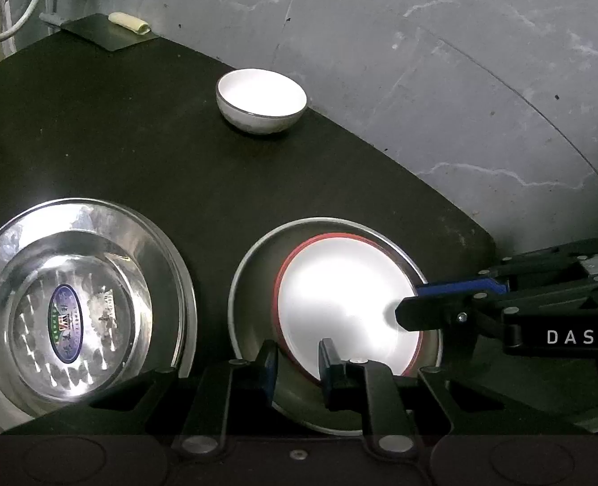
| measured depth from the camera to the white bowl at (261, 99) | 305 mm |
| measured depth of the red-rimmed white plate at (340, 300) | 180 mm |
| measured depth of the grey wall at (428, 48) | 247 mm |
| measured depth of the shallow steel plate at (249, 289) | 163 mm |
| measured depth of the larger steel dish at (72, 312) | 164 mm |
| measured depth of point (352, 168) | 314 mm |
